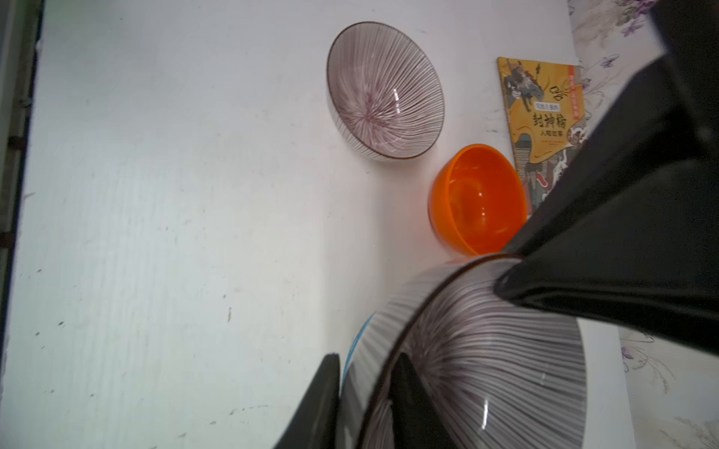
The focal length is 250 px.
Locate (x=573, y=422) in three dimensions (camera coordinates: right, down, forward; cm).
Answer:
(9.0, 8.0, 10.7)

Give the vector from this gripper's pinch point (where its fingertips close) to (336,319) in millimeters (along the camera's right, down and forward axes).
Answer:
(-24, 30, 133)

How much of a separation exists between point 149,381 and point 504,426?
21.7 cm

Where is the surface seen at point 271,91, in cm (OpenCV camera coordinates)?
(-8.3, -11.2, 23.0)

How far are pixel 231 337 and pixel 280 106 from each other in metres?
0.188

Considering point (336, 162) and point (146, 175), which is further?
point (336, 162)

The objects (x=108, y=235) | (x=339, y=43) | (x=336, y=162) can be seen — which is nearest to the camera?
(x=108, y=235)

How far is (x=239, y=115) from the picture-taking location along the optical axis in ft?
0.709

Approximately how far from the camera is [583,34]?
1.640 feet

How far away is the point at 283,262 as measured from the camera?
21.6cm

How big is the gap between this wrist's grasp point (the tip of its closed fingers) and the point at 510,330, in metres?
0.070

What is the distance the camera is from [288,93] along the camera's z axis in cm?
23.6

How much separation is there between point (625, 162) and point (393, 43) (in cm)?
21.9

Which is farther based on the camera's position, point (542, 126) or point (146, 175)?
point (542, 126)

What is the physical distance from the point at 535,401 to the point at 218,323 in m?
0.202

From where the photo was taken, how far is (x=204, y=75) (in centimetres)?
20.9

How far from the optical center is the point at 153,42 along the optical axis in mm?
197

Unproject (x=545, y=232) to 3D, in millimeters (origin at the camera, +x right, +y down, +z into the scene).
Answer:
(59, 3, 81)

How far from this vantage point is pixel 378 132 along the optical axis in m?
0.254

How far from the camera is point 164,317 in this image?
0.584 feet

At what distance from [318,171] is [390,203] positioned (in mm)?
80

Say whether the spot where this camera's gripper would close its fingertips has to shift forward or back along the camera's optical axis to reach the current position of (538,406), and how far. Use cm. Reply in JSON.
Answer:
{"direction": "forward", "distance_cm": 1.8}

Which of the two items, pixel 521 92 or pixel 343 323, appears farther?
pixel 521 92

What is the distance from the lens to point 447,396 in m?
0.123

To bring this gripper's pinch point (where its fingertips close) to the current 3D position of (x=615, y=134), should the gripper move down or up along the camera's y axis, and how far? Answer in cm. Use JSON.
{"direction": "up", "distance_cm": 7.1}

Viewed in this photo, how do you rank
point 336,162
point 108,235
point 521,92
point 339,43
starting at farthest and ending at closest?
point 521,92 → point 336,162 → point 339,43 → point 108,235

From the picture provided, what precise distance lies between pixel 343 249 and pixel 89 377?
0.187 metres
